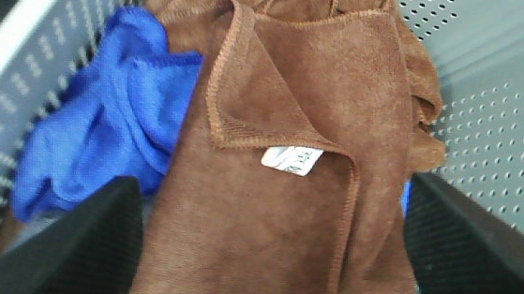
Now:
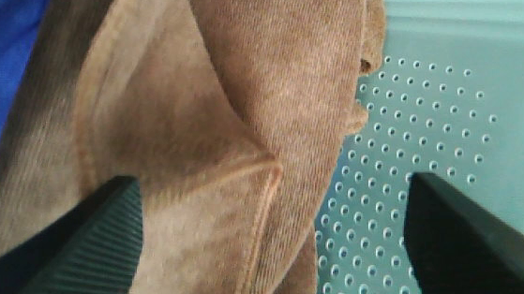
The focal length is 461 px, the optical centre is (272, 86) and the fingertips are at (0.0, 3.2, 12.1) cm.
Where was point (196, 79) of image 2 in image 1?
[283, 103]
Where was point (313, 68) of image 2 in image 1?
[374, 102]
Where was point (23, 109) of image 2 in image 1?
[188, 118]
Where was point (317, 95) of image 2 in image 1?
[381, 120]
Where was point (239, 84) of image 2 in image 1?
[324, 123]
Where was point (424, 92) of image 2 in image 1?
[482, 113]
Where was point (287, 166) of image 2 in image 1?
[368, 173]
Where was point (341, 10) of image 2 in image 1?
[384, 59]
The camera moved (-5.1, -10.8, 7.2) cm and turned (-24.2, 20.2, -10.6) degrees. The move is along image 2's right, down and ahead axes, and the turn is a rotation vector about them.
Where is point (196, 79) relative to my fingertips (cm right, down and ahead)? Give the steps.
In image 1: (283, 103)
Lens distortion: small
Corrected for the turn = (283, 103) rotated by (24.2, -20.2, 10.6) degrees = (123, -122)
Shift in y = -122 - 79 = -201 px
Pixels from centre = -122 - 86 = -208 px
Depth = (focal length · move down - pixels from centre · move ahead) / shift = (461 · (-10.8) - (-208) · 7.2) / (-201) = (-4978.8 - (-1497.6)) / (-201) = -3481.2 / (-201) = 17.3 cm
Right of the camera = (x - centre x) · depth / focal length = (196 - 272) · 17.3 / 461 = -2.9 cm
Down from the camera = (y - centre y) · depth / focal length = (79 - 86) · 17.3 / 461 = -0.3 cm
Offset = (right, down, depth) - fingertips = (-2.9, -0.3, 17.3) - (0.0, 3.2, 12.1) = (-2.9, -3.5, 5.2) cm
Would closing now pinch that exact spot? no
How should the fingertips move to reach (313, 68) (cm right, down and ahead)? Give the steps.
In image 1: (374, 102)
Lens distortion: small
Corrected for the turn = (374, 102) rotated by (24.2, -20.2, 10.6) degrees = (224, -97)
Shift in y = -97 - 68 = -165 px
Pixels from centre = -97 - 86 = -183 px
Depth = (focal length · move down - pixels from centre · move ahead) / shift = (461 · (-10.8) - (-183) · 7.2) / (-165) = (-4978.8 - (-1317.6)) / (-165) = -3661.2 / (-165) = 22.2 cm
Right of the camera = (x - centre x) · depth / focal length = (313 - 272) · 22.2 / 461 = 2.0 cm
Down from the camera = (y - centre y) · depth / focal length = (68 - 86) · 22.2 / 461 = -0.9 cm
Offset = (right, down, depth) - fingertips = (2.0, -0.9, 22.2) - (0.0, 3.2, 12.1) = (2.0, -4.1, 10.1) cm
Would closing now pinch that exact spot? no
